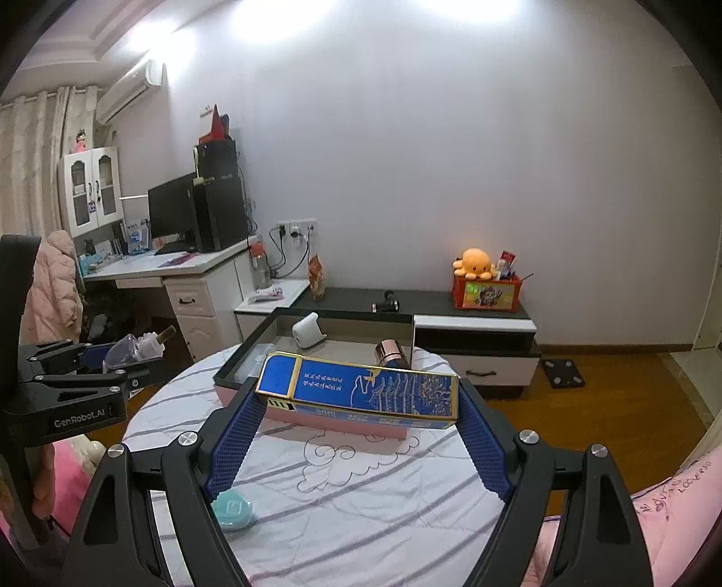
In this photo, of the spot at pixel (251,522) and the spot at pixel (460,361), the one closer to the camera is the spot at pixel (251,522).
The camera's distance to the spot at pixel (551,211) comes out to 45.0 inches.
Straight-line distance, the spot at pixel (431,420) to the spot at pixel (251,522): 10.4 inches.
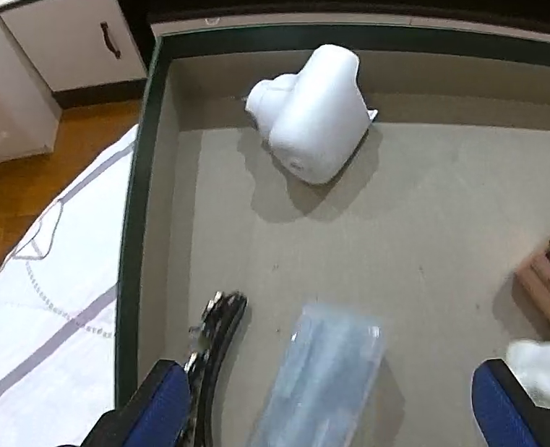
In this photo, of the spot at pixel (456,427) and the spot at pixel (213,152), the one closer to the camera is the spot at pixel (456,427).
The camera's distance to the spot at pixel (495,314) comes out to 7.9 inches.
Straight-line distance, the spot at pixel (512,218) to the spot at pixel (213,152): 6.6 inches.
